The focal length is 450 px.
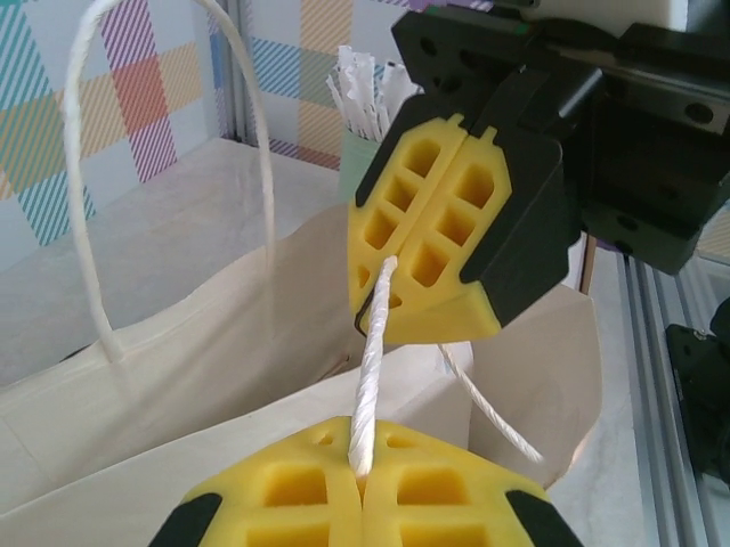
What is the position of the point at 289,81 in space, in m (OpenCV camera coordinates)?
(-0.122, -0.341, 0.787)

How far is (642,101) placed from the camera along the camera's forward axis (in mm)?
108

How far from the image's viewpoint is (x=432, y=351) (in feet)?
0.66

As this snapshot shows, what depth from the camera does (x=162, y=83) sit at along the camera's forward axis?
0.66 meters

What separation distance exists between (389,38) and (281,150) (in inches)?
11.90

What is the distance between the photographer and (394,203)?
134 millimetres

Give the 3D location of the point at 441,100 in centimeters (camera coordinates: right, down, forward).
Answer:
(2.3, -4.9, 12.5)

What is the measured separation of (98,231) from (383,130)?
1.291 feet

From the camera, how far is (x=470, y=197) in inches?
4.71

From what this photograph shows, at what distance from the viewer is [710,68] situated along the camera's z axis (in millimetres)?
97

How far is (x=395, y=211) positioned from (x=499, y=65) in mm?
49

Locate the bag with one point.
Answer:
(172, 389)

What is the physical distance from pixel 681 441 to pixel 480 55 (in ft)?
1.60

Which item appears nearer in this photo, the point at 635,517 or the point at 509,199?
the point at 509,199

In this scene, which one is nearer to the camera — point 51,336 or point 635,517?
point 635,517

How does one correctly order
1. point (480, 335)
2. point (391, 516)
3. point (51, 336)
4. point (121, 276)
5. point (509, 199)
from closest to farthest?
point (391, 516)
point (509, 199)
point (480, 335)
point (51, 336)
point (121, 276)

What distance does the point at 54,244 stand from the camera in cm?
55.8

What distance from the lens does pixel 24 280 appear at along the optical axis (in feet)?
1.66
